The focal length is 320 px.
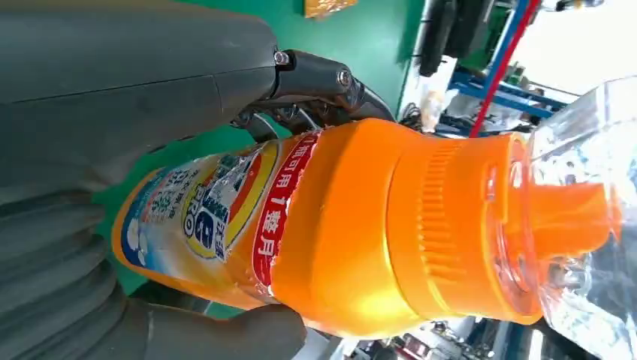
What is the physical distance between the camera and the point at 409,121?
766mm

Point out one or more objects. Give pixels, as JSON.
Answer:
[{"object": "bottle", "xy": [338, 233]}]

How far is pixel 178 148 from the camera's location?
0.989 ft
